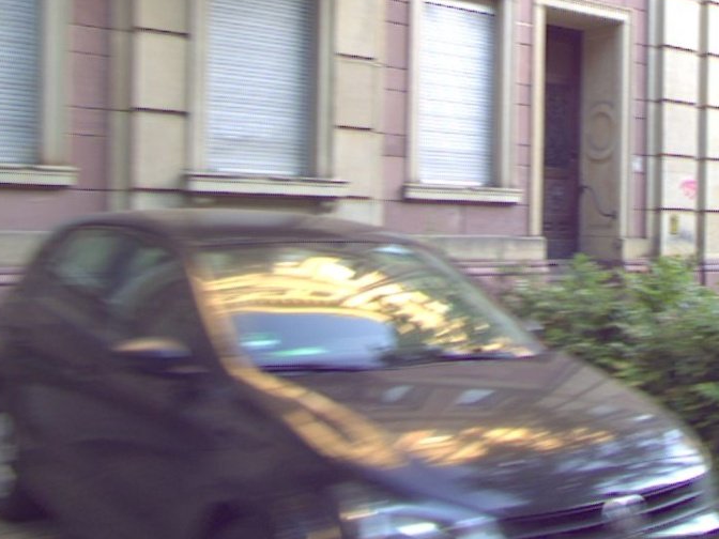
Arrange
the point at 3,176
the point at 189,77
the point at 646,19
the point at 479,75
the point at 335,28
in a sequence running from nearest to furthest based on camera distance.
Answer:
1. the point at 3,176
2. the point at 189,77
3. the point at 335,28
4. the point at 479,75
5. the point at 646,19

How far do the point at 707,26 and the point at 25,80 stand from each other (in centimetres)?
781

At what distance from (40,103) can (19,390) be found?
3.80 meters

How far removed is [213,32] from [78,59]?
1140mm

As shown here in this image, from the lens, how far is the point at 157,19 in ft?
27.7

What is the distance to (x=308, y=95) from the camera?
9.37 m

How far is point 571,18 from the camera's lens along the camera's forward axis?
11.8 m

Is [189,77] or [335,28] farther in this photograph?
[335,28]

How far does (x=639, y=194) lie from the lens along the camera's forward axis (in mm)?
11759

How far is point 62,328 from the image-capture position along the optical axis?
15.1 feet

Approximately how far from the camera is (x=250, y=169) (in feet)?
29.9

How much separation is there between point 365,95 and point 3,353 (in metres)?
5.08

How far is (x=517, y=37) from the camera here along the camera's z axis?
10.7m

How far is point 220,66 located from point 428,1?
242 centimetres

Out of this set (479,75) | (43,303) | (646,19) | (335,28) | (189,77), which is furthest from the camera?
(646,19)

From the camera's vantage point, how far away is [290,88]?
928 centimetres

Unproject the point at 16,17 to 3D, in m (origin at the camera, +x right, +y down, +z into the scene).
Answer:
(-2.52, -1.82, 8.23)

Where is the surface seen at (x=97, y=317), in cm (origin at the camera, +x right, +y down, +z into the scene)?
(-103, 18, 441)

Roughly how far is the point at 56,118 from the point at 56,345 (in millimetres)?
4074

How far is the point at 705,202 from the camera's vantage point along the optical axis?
12278mm

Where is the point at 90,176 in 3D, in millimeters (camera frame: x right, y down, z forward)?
(-2015, -686, 8391)

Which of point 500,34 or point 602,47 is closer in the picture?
point 500,34

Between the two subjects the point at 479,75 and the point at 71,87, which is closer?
the point at 71,87
